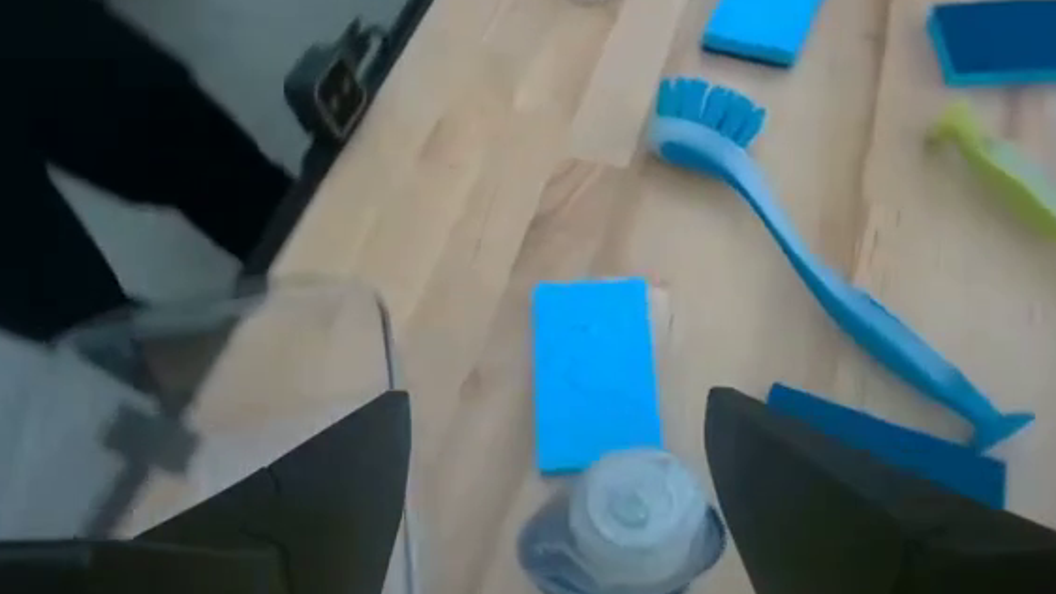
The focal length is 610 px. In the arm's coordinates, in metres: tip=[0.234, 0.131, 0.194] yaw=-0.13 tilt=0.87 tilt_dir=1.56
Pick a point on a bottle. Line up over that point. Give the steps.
Bottle: pixel (662, 525)
Spot straight below the gripper: (589, 558)
Gap right in the picture ~ 0.020 m
Gap up in the picture ~ -0.012 m, after correcting for the viewing angle (in raw pixels, the point is above the landing spot)
Picture right, in the arm's axes = (cos(yaw), sin(yaw)) = (cos(-0.13), sin(-0.13)) = (0.992, -0.130)
Picture up, in the arm's axes = (-sin(yaw), cos(yaw)) = (0.130, 0.992)
Move = gap right * picture right + gap up * picture up = 0.020 * (0.992, -0.130) + (-0.012) * (0.130, 0.992) = (0.018, -0.015) m
Goal = tip + move = (0.234, 0.131) + (0.018, -0.015) = (0.252, 0.116) m
Length of the move = sqrt(0.018**2 + (-0.015)**2) = 0.023 m
Already lined up (within 0.02 m)? 0.023 >= 0.02, so no
